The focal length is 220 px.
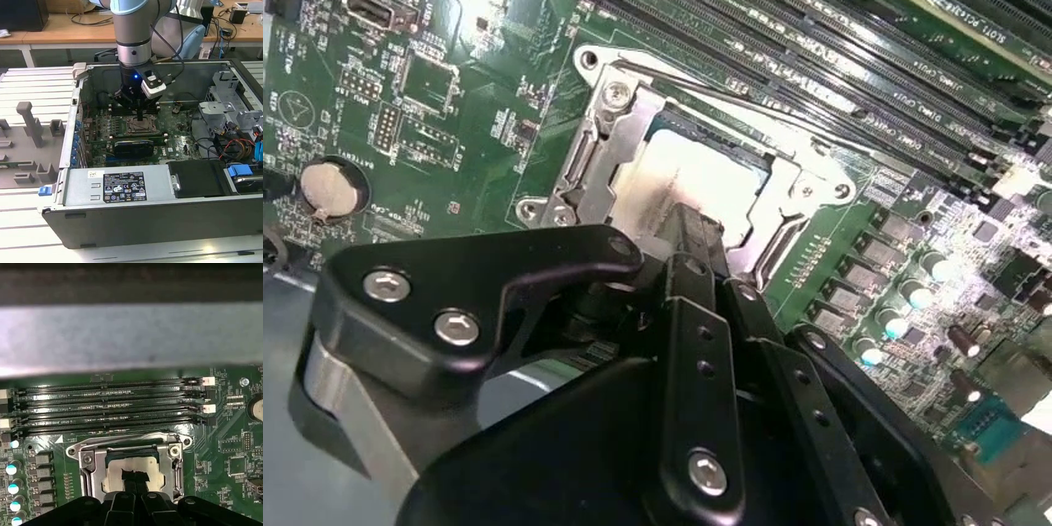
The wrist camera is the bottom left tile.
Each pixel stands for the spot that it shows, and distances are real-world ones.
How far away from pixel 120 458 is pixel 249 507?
13.0 cm

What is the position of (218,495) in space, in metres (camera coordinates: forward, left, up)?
(0.193, -0.077, -0.089)

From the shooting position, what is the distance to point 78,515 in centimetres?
9.5

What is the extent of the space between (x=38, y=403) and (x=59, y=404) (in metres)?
0.015

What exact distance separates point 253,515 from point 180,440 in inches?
4.08

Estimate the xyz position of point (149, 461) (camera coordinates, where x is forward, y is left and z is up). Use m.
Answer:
(0.174, -0.014, -0.054)

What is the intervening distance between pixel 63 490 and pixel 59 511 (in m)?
0.085

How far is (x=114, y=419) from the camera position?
0.571ft

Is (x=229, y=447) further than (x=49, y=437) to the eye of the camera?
Yes

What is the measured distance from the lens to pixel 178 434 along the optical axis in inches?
7.17

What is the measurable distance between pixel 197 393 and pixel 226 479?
0.276 ft

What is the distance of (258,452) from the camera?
0.196m

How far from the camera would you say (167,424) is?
180mm

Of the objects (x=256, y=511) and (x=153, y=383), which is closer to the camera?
(x=153, y=383)

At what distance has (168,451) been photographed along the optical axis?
177 mm

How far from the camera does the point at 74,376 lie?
0.549 feet

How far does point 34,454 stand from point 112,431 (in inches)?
2.52

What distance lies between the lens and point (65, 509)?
9.9 centimetres

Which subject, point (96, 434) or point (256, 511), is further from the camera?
point (256, 511)

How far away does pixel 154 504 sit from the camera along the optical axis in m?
0.107

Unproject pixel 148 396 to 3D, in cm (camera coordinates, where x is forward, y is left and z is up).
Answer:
(17.6, -1.4, -0.2)
